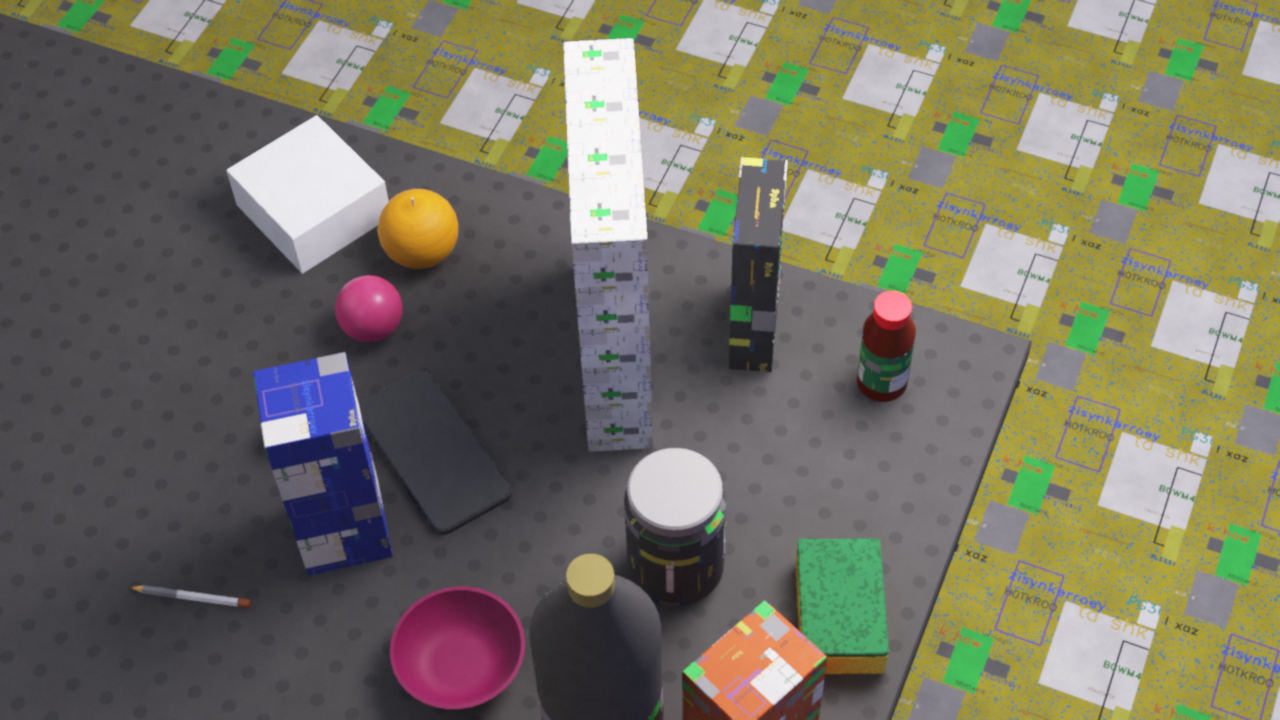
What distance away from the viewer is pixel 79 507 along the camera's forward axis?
1617mm

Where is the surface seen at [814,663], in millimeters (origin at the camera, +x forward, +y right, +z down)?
(1383, 125, 218)

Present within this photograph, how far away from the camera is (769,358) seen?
166.2cm

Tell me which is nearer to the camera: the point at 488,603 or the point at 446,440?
the point at 488,603

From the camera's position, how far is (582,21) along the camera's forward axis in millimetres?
2925

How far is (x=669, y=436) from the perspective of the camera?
1.644 meters

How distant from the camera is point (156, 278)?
69.02 inches

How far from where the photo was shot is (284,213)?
172.7 cm

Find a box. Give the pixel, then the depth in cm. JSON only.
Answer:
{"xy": [609, 242], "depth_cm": 140.3}

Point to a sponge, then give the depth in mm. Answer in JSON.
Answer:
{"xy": [843, 603], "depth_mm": 1509}

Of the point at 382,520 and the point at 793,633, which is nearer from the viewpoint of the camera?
the point at 793,633

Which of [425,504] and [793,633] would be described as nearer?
[793,633]

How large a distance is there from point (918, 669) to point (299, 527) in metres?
1.020

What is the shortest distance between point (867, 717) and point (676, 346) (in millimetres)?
382

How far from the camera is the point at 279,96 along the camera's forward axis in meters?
2.851

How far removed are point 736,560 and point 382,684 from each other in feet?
0.990

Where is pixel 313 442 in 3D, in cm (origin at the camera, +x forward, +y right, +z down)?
(142.2, -24.1, 6.1)

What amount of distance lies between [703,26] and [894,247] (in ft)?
1.637

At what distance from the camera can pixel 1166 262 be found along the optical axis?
2640 mm
